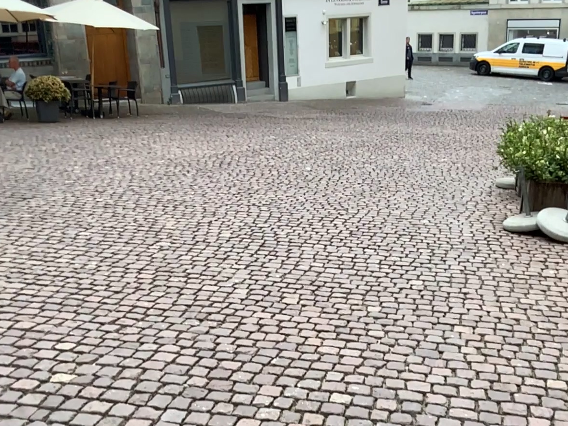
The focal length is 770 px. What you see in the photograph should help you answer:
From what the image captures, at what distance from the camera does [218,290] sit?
494 cm

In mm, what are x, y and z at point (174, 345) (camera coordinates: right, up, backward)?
(-563, -681, -3940)

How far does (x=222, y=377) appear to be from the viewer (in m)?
3.53

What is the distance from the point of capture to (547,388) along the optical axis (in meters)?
3.47

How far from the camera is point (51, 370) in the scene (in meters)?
3.56

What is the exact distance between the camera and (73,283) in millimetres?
5002

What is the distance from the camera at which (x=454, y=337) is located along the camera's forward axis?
162 inches

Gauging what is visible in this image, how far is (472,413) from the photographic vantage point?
10.5 ft

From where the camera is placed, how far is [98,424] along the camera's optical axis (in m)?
3.03

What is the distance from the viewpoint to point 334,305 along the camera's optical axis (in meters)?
4.69
